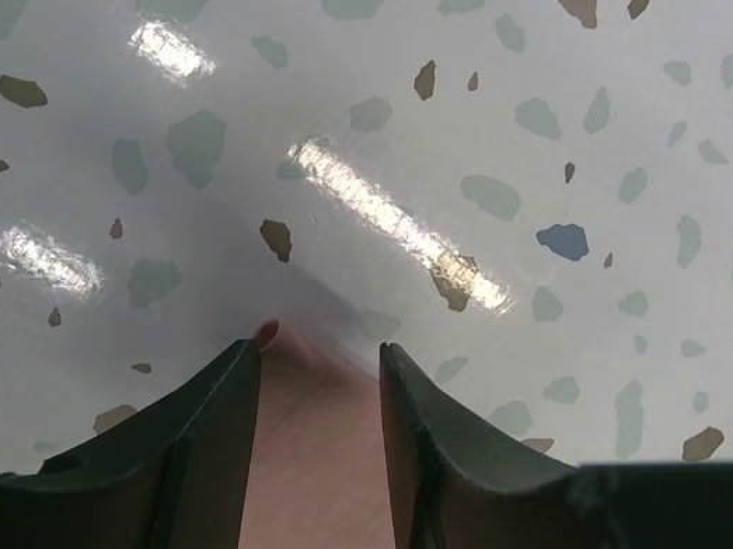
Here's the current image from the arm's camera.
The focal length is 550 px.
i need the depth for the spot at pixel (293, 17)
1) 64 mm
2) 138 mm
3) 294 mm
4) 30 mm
2) 138 mm
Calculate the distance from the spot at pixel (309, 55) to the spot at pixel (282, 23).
10 mm.
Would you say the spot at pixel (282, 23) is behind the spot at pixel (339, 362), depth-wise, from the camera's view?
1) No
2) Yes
1) No
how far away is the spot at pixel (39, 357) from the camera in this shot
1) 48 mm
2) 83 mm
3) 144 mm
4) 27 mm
3) 144 mm
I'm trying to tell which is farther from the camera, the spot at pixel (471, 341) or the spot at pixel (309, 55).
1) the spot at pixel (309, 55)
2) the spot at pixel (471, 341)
2) the spot at pixel (471, 341)
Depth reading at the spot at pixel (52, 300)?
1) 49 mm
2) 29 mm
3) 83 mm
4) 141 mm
4) 141 mm
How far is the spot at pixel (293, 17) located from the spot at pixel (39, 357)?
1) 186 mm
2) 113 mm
2) 113 mm
